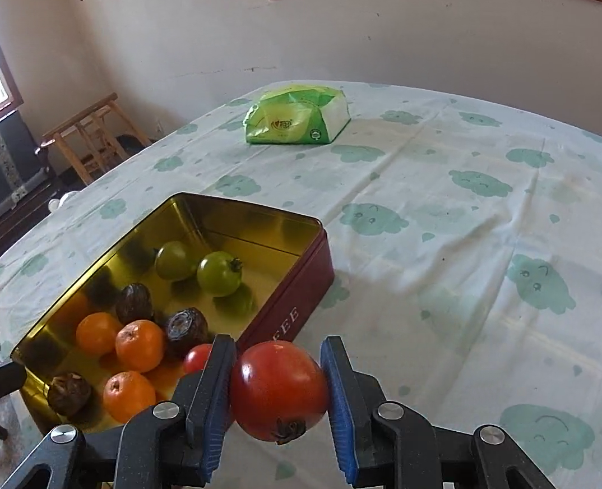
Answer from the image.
d(the point at (x=84, y=73), the point at (x=180, y=79)) (cm): 148
farther item, the point at (x=126, y=225) vs the point at (x=347, y=406): point at (x=126, y=225)
the point at (x=309, y=465) z-depth (cm): 17
distance from camera to the point at (x=84, y=73) (cm): 218
camera depth of the point at (x=180, y=79) (cm): 152
measured depth of the point at (x=202, y=51) (cm): 128
the point at (x=306, y=360) depth (from camera) (cm): 10
